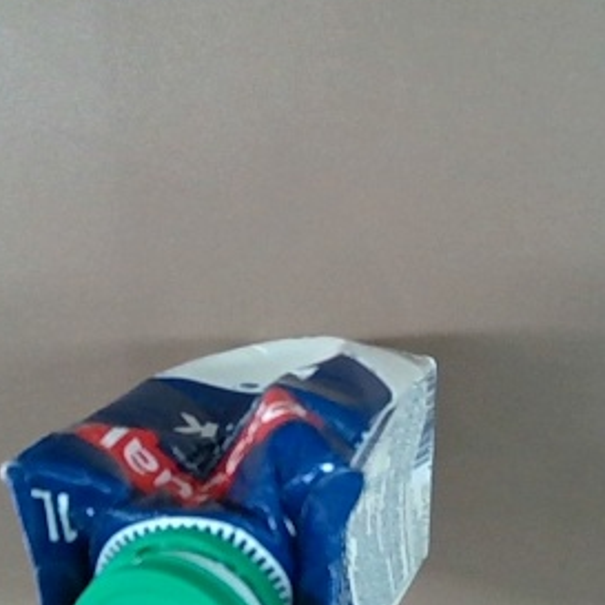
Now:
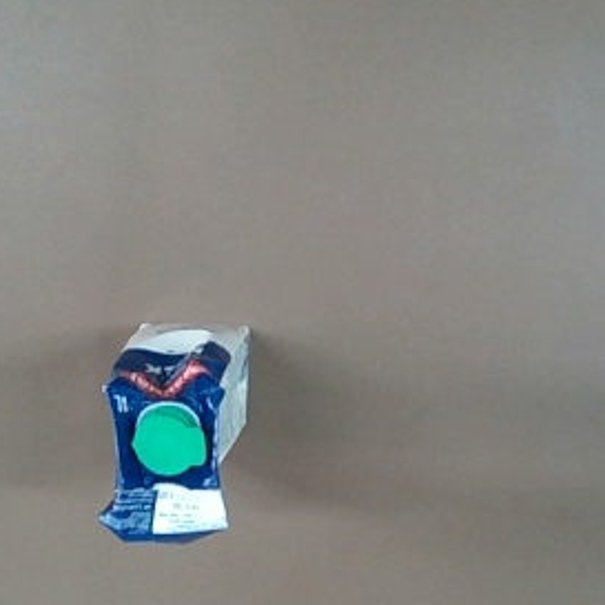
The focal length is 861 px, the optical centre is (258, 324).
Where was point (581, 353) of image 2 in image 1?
out of view
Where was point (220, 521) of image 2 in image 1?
out of view
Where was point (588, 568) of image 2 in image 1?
out of view
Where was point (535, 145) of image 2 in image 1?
out of view
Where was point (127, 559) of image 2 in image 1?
out of view
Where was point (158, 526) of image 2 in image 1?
out of view
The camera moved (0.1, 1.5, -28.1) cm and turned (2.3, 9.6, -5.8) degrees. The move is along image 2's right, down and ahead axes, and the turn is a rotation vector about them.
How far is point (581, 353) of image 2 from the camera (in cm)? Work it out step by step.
In image 1: out of view, so can't triangulate
Estimated depth ≈ 58.4 cm
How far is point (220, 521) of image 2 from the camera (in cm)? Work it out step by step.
In image 1: out of view, so can't triangulate
Estimated depth ≈ 40.6 cm
